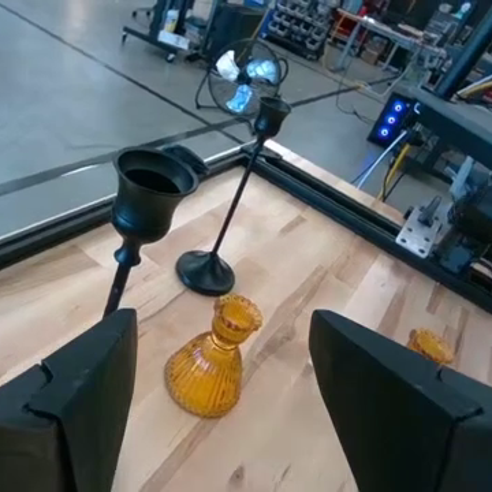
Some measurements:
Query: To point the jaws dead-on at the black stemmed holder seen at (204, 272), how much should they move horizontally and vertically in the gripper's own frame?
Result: The gripper should go 0.01 m right and 0.13 m down.
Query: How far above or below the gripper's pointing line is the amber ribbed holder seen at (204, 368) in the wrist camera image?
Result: Move 0.16 m down.
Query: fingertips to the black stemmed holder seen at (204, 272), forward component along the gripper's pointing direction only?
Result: Roughly 0.35 m ahead of the tips.
